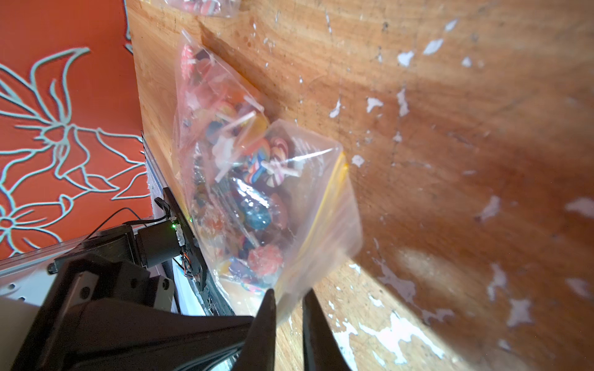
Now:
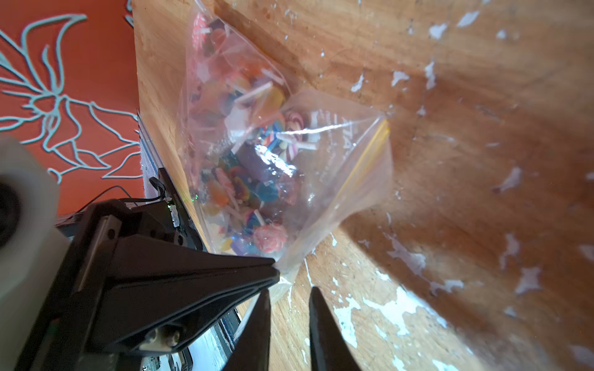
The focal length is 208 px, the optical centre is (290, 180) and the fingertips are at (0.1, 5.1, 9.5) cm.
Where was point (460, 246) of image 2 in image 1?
[447, 274]
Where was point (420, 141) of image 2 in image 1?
[399, 167]
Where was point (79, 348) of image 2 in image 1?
out of view
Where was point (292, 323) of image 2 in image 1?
[295, 345]
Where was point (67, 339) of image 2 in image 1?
out of view
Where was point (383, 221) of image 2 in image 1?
[371, 246]
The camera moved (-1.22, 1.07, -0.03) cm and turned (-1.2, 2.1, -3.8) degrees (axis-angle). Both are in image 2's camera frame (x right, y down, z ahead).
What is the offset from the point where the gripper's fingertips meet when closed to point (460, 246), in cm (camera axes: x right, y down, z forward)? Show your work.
Match in image 1: (447, 274)
Lens distortion: small
Corrected for the turn = (447, 274) rotated by (1.2, -2.1, 3.8) degrees = (428, 276)
Shift in x = 428 − 460 = -32 px
Pixels from centre = 428 − 290 = 138 px
Depth = (focal length × move right − pixels from centre × move ahead) / shift = (208 × (-1.22) − 138 × (-0.03)) / (-32) = (-253.76 − (-4.14)) / (-32) = -249.62 / (-32) = 7.8 cm
Right of the camera ≈ 6.4 cm
Down from the camera ≈ 2.3 cm
From the fingertips = (right, down, depth) − fingertips = (6.4, 2.3, 7.8) − (0.1, 5.1, 9.5) = (6.3, -2.8, -1.7) cm
Between the fingers? no
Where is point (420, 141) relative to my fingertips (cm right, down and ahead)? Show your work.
Match in image 1: (399, 167)
Lens distortion: small
Corrected for the turn = (399, 167) rotated by (1.2, -2.1, 3.8) degrees = (390, 170)
Shift in x = 390 − 420 = -30 px
Pixels from centre = 390 − 290 = 100 px
Depth = (focal length × move right − pixels from centre × move ahead) / shift = (208 × (-1.22) − 100 × (-0.03)) / (-30) = (-253.76 − (-3)) / (-30) = -250.76 / (-30) = 8.4 cm
Right of the camera = (x − centre x) × depth / focal length = (420 − 290) × 8.4 / 208 = 5.2 cm
Down from the camera = (y − centre y) × depth / focal length = (141 − 180) × 8.4 / 208 = -1.6 cm
From the fingertips = (right, down, depth) − fingertips = (5.2, -1.6, 8.4) − (0.1, 5.1, 9.5) = (5.1, -6.7, -1.1) cm
Between the fingers? no
